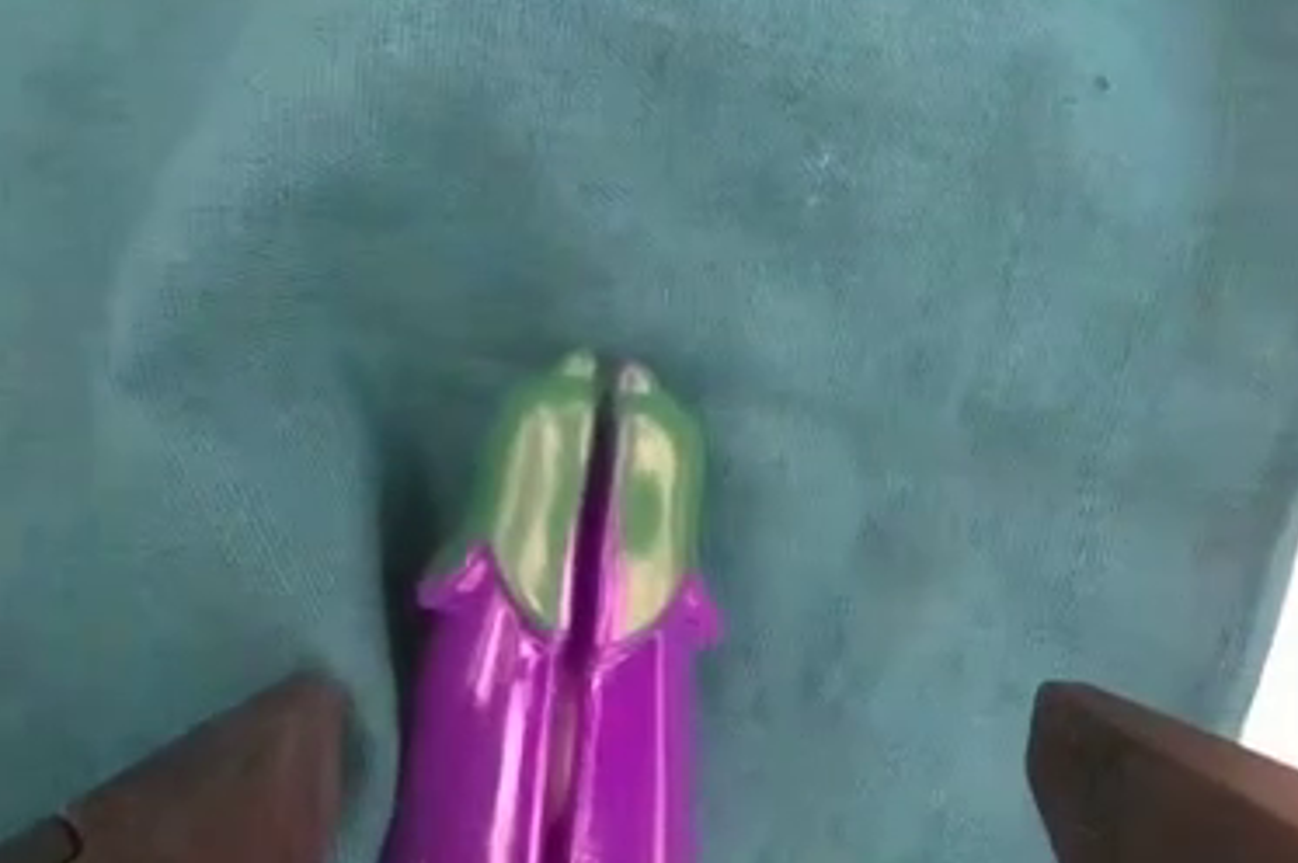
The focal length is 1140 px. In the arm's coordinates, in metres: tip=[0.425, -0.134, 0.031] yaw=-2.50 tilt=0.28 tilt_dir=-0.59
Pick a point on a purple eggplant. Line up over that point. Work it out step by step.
Purple eggplant: at (551, 753)
Going straight down, the gripper lands at: (677, 730)
Error right in the picture ≈ -0.011 m
Error up in the picture ≈ -0.002 m
Picture right, in the arm's axes = (cos(yaw), sin(yaw)) = (cos(-2.50), sin(-2.50)) = (-0.801, -0.598)
Picture up, in the arm's axes = (-sin(yaw), cos(yaw)) = (0.598, -0.801)
Move = error right · picture right + error up · picture up = -0.011 · (-0.801, -0.598) + (-0.002) · (0.598, -0.801) = (0.008, 0.008) m
New position = tip + move = (0.425, -0.134) + (0.008, 0.008) = (0.433, -0.126) m
Distance to move = √(0.008² + 0.008²) = 0.011 m
Lined up before moving (within 0.02 m)? 0.011 < 0.02, so yes
